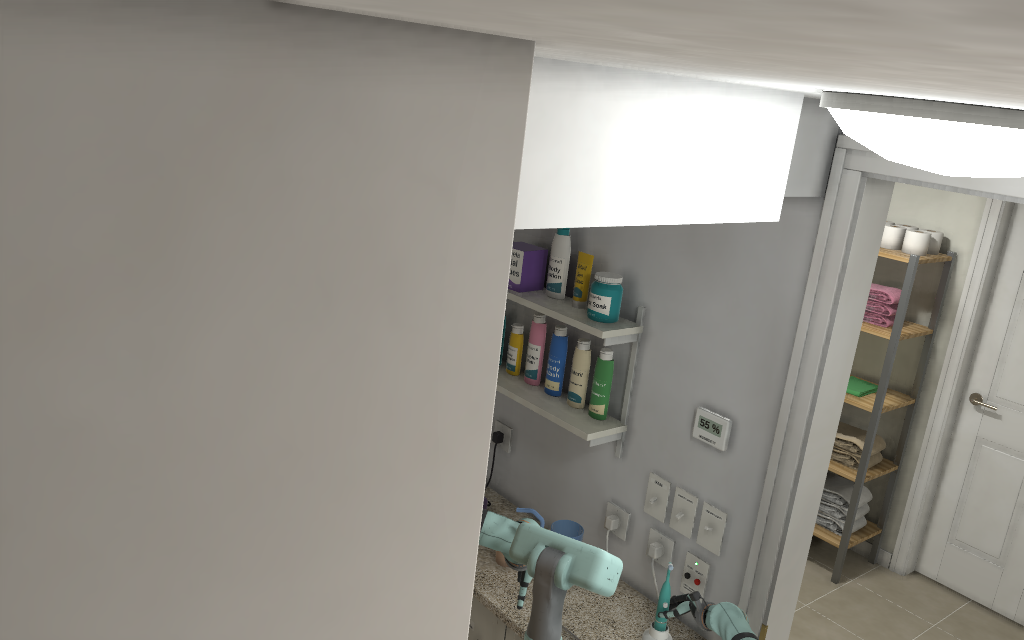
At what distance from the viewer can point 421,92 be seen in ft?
1.677

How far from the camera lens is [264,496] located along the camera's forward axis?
20.55 inches

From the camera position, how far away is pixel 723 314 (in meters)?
2.034

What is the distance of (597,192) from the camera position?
1070mm

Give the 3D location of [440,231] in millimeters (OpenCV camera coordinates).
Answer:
(-46, -57, 549)

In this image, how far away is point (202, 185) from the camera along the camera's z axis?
1.460 ft

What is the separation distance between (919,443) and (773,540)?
2562mm

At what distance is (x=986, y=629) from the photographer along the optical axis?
388.5cm

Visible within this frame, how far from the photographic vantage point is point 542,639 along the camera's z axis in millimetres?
1441

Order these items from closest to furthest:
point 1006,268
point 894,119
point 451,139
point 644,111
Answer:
point 451,139 < point 894,119 < point 644,111 < point 1006,268

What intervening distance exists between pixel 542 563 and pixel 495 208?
996 millimetres

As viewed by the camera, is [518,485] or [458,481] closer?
[458,481]

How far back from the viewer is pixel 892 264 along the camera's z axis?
416.0cm

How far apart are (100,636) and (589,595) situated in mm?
1943

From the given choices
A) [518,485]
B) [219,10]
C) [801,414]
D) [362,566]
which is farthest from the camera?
[518,485]

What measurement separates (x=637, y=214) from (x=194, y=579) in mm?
772

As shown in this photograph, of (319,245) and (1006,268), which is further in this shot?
(1006,268)

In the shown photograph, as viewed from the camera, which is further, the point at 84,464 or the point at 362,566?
the point at 362,566

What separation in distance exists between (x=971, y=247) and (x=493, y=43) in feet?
12.929

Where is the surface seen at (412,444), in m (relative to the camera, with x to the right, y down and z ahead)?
(-0.068, 0.085, 0.585)

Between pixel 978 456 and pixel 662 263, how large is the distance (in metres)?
2.708

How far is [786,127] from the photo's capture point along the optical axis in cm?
128.1

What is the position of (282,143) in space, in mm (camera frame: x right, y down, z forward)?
(-125, -96, 466)
